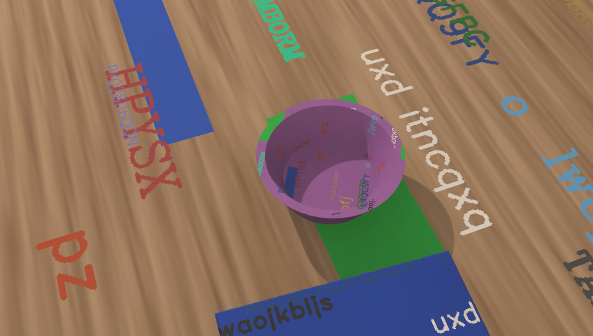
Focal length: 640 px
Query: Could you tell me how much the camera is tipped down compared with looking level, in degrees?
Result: Roughly 54 degrees.
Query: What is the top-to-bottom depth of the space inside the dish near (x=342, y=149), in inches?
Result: Roughly 0.6 inches.
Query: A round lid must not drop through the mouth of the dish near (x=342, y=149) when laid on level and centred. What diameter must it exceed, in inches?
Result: Roughly 2.1 inches.
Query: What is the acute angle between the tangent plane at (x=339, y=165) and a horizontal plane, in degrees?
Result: Roughly 0 degrees.
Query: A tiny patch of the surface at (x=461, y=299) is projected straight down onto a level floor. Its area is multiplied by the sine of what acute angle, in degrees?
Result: Roughly 90 degrees.
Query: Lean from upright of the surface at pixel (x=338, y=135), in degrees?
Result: Roughly 25 degrees.
